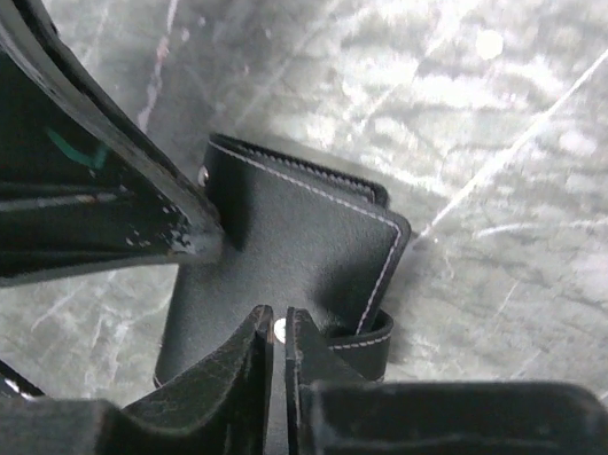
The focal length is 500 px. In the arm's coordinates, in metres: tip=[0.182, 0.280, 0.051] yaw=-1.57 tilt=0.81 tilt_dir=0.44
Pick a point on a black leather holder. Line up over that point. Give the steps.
Black leather holder: pixel (316, 243)
Going straight down, the gripper lands at: (330, 291)
Error right in the image: about 0.002 m
Error up in the image: about 0.020 m
Image right, in the arm's axes = (cos(yaw), sin(yaw)) = (cos(-1.57), sin(-1.57)) = (0.001, -1.000)
Image up, in the arm's axes = (-sin(yaw), cos(yaw)) = (1.000, 0.001)
Move = error right * image right + error up * image up = 0.002 * (0.001, -1.000) + 0.020 * (1.000, 0.001) = (0.020, -0.002) m
Goal = tip + move = (0.182, 0.280) + (0.020, -0.002) = (0.202, 0.278) m
Length of the move = sqrt(0.020^2 + (-0.002)^2) = 0.02010 m
Lined up to begin with (within 0.02 m)? 0.02010 >= 0.02, so no
